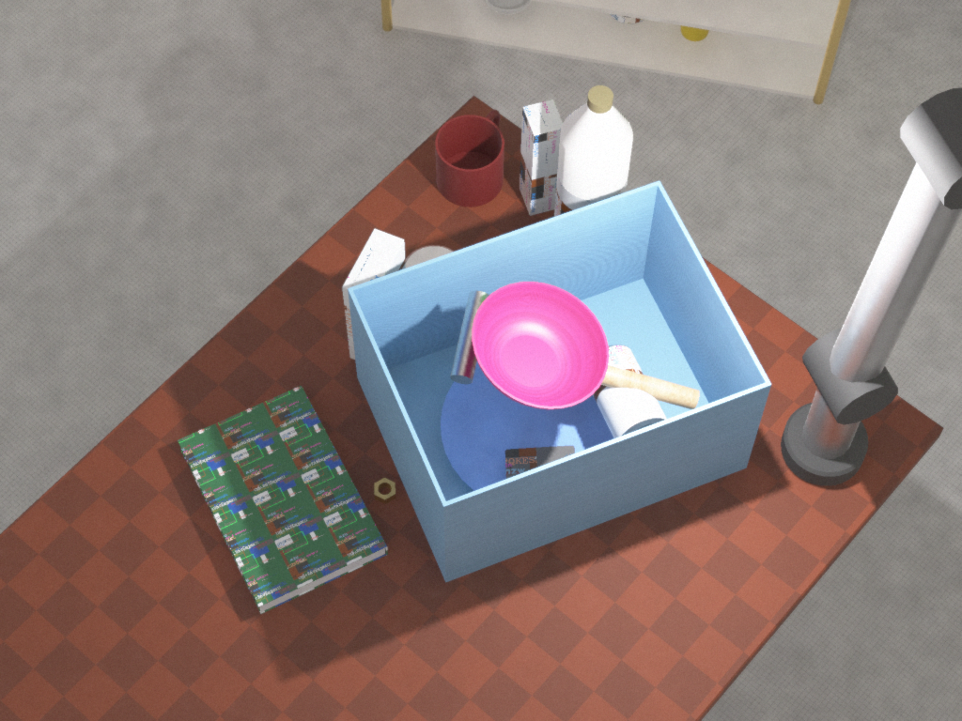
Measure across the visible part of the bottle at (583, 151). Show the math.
Actual span: about 8.5 cm
Endpoints: (559, 149), (629, 155)
Span in the image = sqrt((629 - 559)^2 + (155 - 149)^2) = 70 px
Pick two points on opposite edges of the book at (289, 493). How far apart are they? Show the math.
Actual span: about 16.7 cm
Endpoints: (219, 528), (343, 467)
Span in the image = sqrt((343 - 219)^2 + (528 - 467)^2) = 138 px
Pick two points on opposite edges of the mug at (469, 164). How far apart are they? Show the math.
Actual span: about 12.1 cm
Endpoints: (468, 114), (471, 206)
Span in the image = sqrt((471 - 468)^2 + (206 - 114)^2) = 92 px
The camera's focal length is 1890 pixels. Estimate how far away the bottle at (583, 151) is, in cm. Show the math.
Distance from the camera = focal length * actual span / span in the image = 1890 * 8.5 / 70 = 229.5 cm
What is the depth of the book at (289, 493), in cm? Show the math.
Distance from the camera = focal length * actual span / span in the image = 1890 * 16.7 / 138 = 228.7 cm
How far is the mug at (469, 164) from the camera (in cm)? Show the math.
Distance from the camera = focal length * actual span / span in the image = 1890 * 12.1 / 92 = 248.6 cm
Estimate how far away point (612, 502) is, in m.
2.256
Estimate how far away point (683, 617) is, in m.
2.240
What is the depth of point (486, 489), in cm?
207.7
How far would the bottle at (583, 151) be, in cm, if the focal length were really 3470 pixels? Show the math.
Distance from the camera = focal length * actual span / span in the image = 3470 * 8.5 / 70 = 421.4 cm
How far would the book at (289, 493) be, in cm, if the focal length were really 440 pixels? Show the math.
Distance from the camera = focal length * actual span / span in the image = 440 * 16.7 / 138 = 53.2 cm
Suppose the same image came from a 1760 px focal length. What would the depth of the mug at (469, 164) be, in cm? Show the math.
Distance from the camera = focal length * actual span / span in the image = 1760 * 12.1 / 92 = 231.5 cm
